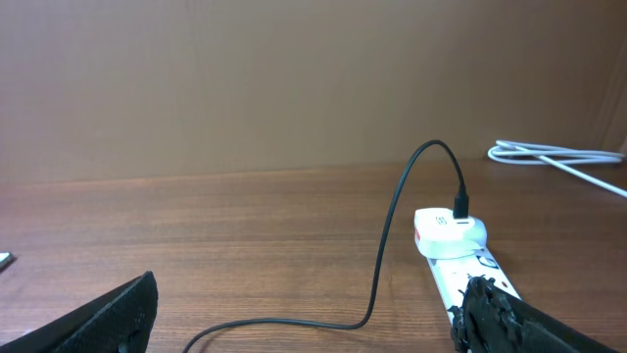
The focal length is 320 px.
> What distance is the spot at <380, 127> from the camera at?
Approx. 60.1cm
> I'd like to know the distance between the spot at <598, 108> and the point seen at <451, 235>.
Approx. 47.5cm
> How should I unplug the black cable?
Hold the white device steady and pull the connector straight out by its plug, not by the cord.
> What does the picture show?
A robot gripper's dark fingers are over a brown table with a black cable plugged into a white device and a coiled white cable at the right.
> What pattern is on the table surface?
Woodgrain
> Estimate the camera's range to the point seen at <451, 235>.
Approx. 32.6cm
